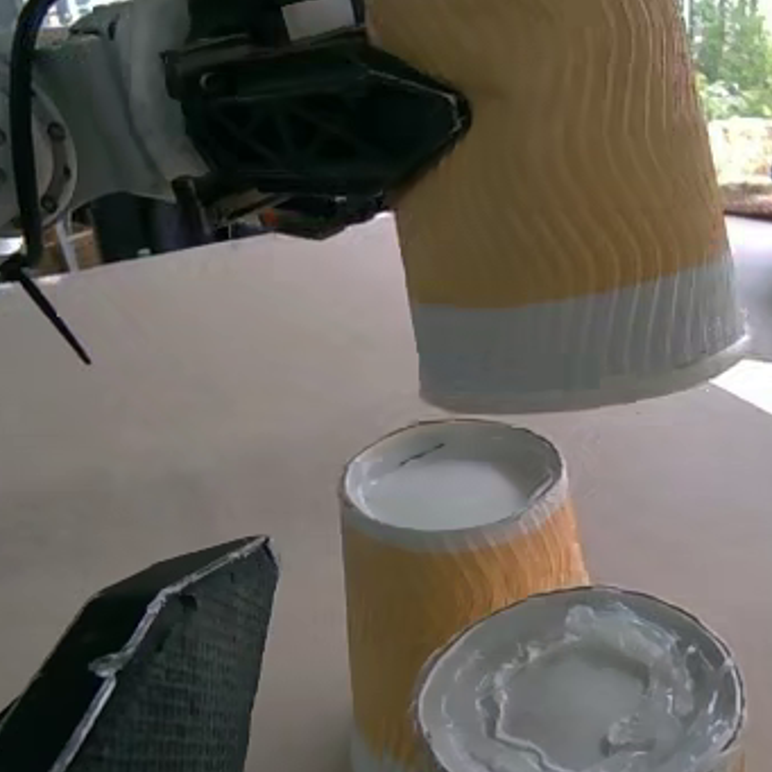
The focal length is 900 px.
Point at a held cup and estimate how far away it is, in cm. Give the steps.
Pixel: (562, 170)
Opposite edges: (429, 172), (706, 129)
Size in pixels = sqrt((706 - 429)**2 + (172 - 129)**2) = 280 px
Actual size ~ 6.1 cm
Distance from the camera = focal length * actual size / size in pixels = 900 * 6.1 / 280 = 19.6 cm
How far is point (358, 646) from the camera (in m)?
0.21
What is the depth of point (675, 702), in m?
0.14
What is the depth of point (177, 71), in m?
0.20
